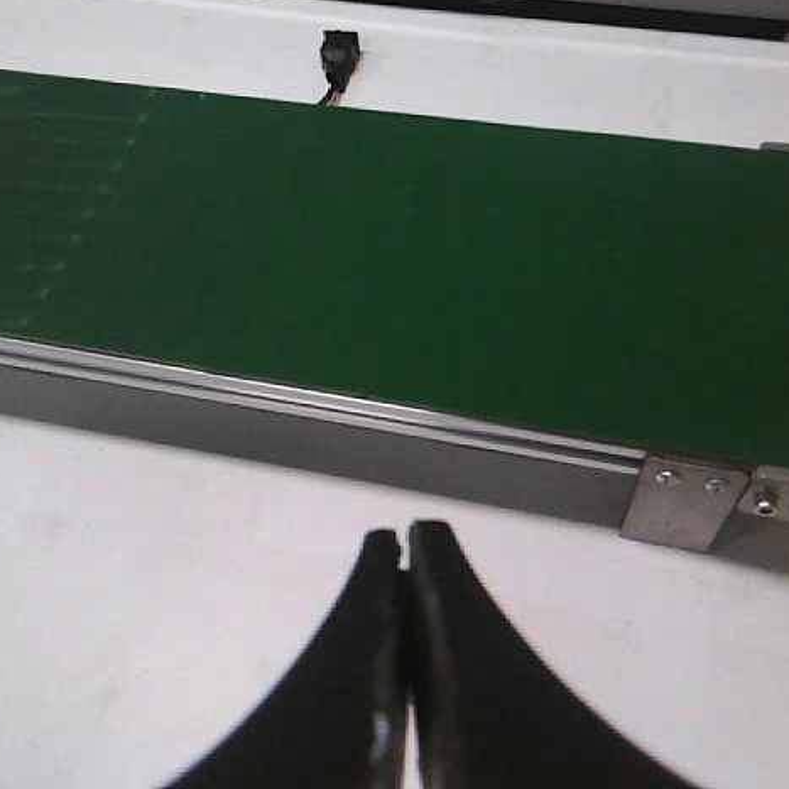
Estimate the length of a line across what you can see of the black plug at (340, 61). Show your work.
Physical size ≈ 3.7 cm
Opposite edges: (340, 31), (340, 92)
Size in the image = 92 - 31 = 61 px
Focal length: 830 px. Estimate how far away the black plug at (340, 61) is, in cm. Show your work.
Distance from the camera = focal length · physical size / size in the image = 830 · 3.7 / 61 = 50.3 cm
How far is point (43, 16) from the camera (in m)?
0.544
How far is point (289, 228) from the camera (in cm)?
33.7
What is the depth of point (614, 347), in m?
0.295
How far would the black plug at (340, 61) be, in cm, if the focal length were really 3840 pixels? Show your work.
Distance from the camera = focal length · physical size / size in the image = 3840 · 3.7 / 61 = 232.9 cm
